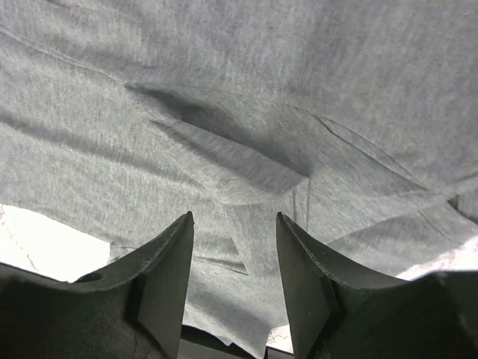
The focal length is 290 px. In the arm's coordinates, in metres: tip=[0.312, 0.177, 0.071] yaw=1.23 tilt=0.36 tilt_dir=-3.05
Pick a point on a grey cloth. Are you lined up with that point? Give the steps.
Grey cloth: pixel (327, 114)
Spot straight below the gripper: (245, 175)
Gap right in the picture: about 0.047 m
Gap up in the picture: about 0.039 m
Picture right, in the arm's axes = (cos(yaw), sin(yaw)) = (cos(1.23), sin(1.23)) = (0.334, 0.942)
Picture up, in the arm's axes = (-sin(yaw), cos(yaw)) = (-0.942, 0.334)
Move = gap right * picture right + gap up * picture up = 0.047 * (0.334, 0.942) + 0.039 * (-0.942, 0.334) = (-0.021, 0.057) m
Goal = tip + move = (0.312, 0.177) + (-0.021, 0.057) = (0.291, 0.234) m
Distance to move = sqrt((-0.021)^2 + 0.057^2) = 0.061 m
Lined up (within 0.02 m)? 0.061 >= 0.02, so no
